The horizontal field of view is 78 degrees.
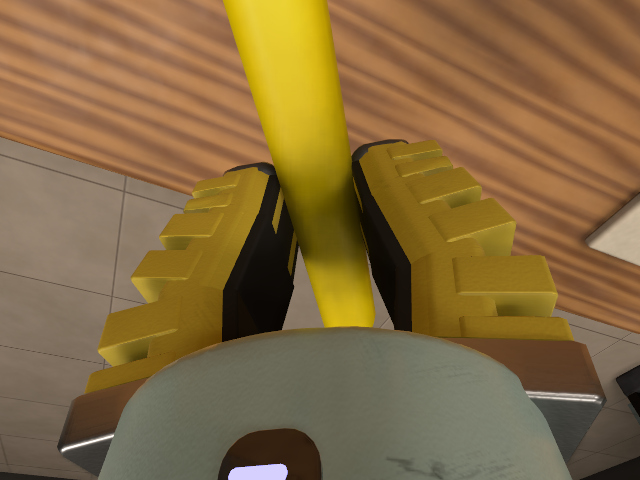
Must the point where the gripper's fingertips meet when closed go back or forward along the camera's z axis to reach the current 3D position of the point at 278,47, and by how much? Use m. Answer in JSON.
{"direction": "back", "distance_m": 0.035}

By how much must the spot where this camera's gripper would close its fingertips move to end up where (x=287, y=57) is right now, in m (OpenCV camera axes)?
(-0.008, -0.032, -0.034)

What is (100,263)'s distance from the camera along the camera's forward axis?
5.140ft

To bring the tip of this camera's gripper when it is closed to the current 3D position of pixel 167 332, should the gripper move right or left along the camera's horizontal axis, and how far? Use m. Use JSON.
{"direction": "left", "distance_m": 0.030}

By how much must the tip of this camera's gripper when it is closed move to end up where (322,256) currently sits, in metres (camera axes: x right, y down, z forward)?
(0.000, 0.012, 0.007)

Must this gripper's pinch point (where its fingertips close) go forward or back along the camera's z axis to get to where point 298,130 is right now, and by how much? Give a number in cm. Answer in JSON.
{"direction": "back", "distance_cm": 2.2}

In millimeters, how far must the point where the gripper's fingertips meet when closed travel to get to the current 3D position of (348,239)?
11

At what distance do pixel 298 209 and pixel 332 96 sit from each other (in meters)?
0.034

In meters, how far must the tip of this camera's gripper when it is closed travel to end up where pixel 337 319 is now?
0.048

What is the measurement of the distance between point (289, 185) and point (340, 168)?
0.015m

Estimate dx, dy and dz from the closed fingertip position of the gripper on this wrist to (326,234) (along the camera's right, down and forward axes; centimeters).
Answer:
(0.1, 0.5, 0.1)

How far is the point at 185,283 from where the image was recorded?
0.083 meters

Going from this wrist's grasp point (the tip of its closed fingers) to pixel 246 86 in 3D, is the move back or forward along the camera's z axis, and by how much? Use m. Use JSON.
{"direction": "forward", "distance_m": 0.142}

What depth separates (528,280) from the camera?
0.066m

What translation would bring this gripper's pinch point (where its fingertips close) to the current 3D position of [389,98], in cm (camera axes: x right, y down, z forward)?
(4.6, -8.9, 14.9)

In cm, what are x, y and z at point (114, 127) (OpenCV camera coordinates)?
(-14.5, -8.0, 27.8)

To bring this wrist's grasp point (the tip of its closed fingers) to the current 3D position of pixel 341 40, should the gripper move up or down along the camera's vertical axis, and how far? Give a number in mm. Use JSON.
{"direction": "up", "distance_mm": 116}

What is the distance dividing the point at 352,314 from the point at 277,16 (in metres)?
0.101

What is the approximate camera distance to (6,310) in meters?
1.756

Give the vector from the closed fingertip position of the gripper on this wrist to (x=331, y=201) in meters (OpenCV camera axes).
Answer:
(0.002, -0.004, -0.007)
